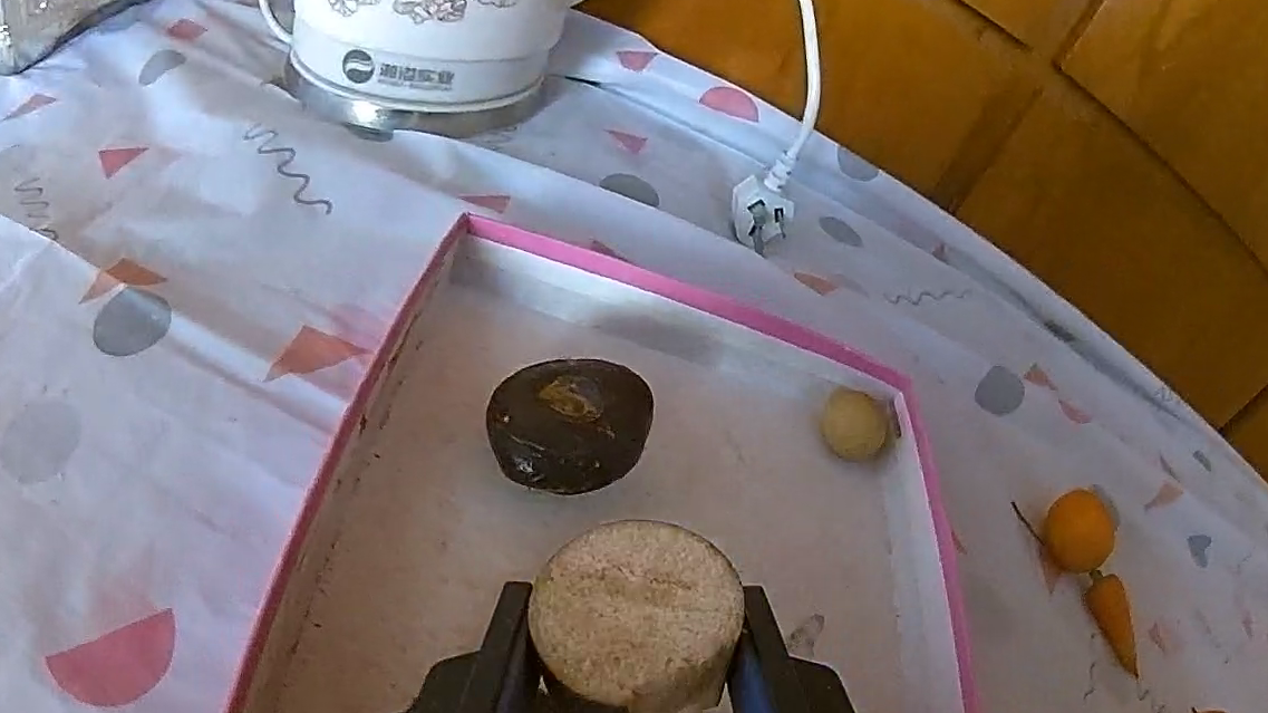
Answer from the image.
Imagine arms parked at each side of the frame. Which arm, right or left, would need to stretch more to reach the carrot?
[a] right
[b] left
[b]
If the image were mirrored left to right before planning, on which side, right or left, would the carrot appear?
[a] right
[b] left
[b]
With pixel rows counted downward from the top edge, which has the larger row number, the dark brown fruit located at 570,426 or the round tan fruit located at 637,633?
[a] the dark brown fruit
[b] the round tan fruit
[b]
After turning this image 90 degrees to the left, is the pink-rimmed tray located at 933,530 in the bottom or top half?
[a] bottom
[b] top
[b]
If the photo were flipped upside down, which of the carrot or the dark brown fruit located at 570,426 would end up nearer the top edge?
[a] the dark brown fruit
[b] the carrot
[b]
